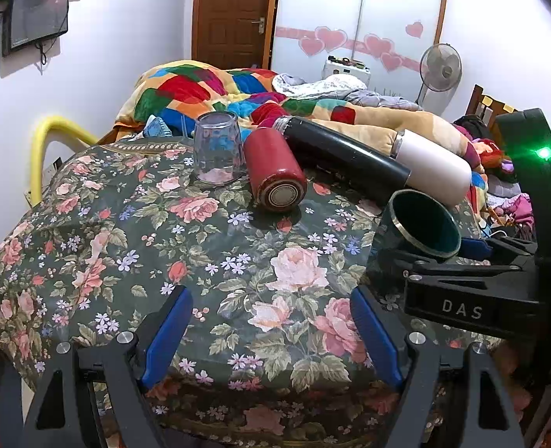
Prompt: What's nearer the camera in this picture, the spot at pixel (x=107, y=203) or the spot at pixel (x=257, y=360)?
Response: the spot at pixel (x=257, y=360)

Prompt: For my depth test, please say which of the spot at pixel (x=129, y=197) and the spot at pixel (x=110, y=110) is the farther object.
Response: the spot at pixel (x=110, y=110)

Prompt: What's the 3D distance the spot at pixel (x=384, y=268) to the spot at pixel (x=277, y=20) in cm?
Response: 218.6 centimeters

